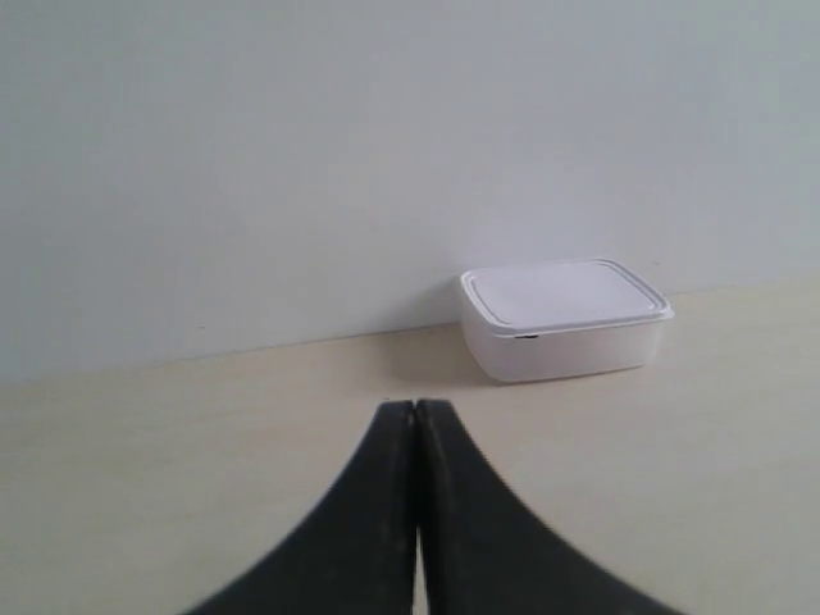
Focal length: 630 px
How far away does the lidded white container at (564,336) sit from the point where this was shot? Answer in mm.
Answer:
~568 millimetres
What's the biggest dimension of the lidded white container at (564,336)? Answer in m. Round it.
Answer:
~0.19 metres
